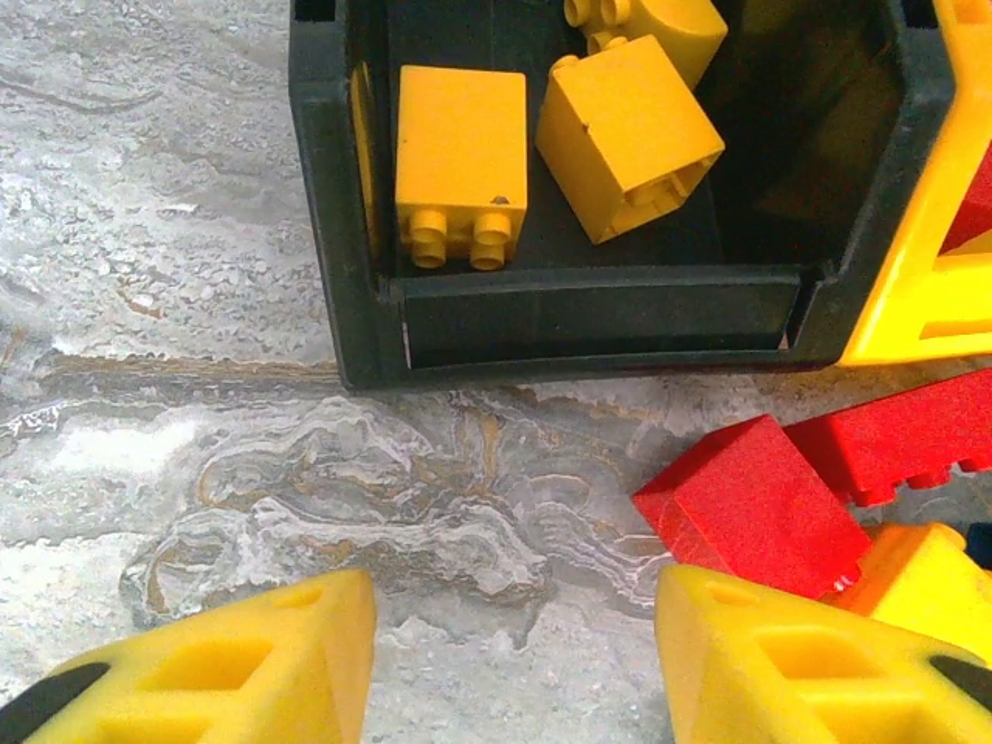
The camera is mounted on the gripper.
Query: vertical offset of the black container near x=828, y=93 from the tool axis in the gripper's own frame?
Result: 7.0 centimeters up
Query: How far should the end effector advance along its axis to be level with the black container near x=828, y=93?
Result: 8.0 centimeters
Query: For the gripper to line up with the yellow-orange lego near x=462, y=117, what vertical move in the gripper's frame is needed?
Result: 6.4 centimeters up
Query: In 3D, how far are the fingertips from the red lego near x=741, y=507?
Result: 6.9 centimeters
